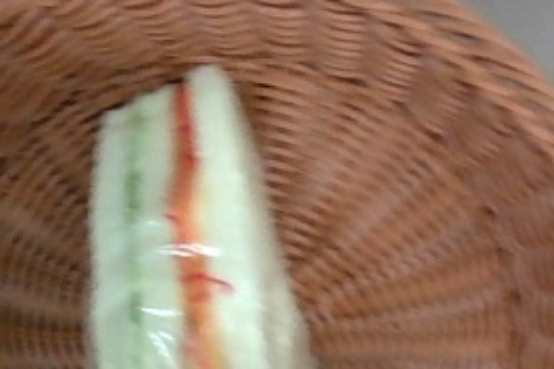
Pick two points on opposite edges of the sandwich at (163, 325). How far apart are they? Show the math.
Physical size ≈ 6.0 cm
Opposite edges: (87, 347), (290, 289)
Apparent size = √((290 − 87)² + (347 − 289)²) = 211 px
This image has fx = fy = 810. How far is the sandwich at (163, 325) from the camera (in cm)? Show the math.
Depth = focal length × physical size / apparent size = 810 × 6.0 / 211 = 23.0 cm
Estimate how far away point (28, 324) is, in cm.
31.2
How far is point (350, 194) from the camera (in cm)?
30.2
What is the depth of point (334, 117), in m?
0.297
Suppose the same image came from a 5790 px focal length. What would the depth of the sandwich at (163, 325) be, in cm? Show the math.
Depth = focal length × physical size / apparent size = 5790 × 6.0 / 211 = 164.6 cm
